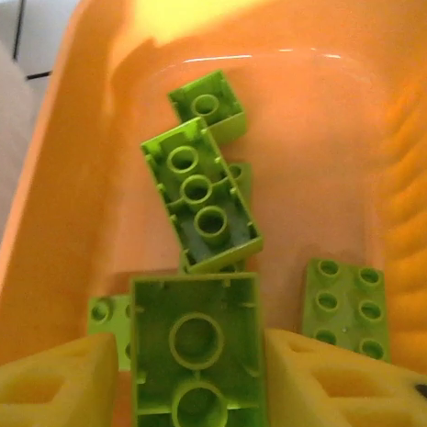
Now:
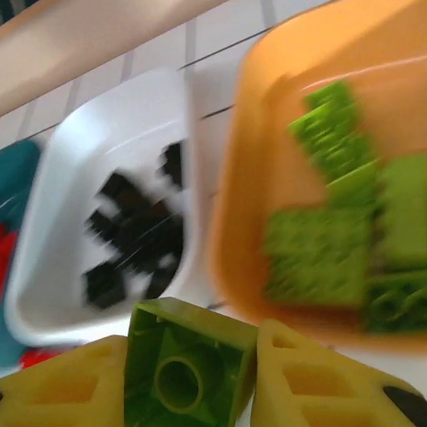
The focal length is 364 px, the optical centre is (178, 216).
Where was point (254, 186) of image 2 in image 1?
[81, 233]
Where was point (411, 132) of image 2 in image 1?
[308, 169]
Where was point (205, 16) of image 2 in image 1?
out of view
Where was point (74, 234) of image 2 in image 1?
out of view
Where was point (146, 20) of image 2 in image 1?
out of view
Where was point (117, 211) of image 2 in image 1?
out of view
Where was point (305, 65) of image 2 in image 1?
[180, 31]
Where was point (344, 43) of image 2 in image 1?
[238, 10]
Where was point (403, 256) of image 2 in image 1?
hidden
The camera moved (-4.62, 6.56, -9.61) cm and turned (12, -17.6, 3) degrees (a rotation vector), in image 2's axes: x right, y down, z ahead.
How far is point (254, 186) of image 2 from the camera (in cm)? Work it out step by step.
Same point in image 1: (81, 233)
Lens distortion: small
Corrected for the turn = (81, 233) rotated by (-12, 17.6, -3) degrees = (197, 312)
Disparity in y = 312 - 186 = 126 px
Pixels from centre = 312 - 216 = 96 px
Depth = (focal length * move down - pixels from centre * move ahead) / disparity = (364 * 6.56 - 96 * (-9.61)) / 126 = (2387.84 - (-922.56)) / 126 = 3310.4 / 126 = 26.3 cm
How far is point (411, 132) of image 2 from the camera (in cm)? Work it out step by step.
Same point in image 1: (308, 169)
Lens distortion: small
Corrected for the turn = (308, 169) rotated by (-12, 17.6, -3) degrees = (452, 233)
Disparity in y = 233 - 132 = 101 px
Pixels from centre = 233 - 216 = 17 px
Depth = (focal length * move down - pixels from centre * move ahead) / disparity = (364 * 6.56 - 17 * (-9.61)) / 101 = (2387.84 - (-163.37)) / 101 = 2551.21 / 101 = 25.3 cm
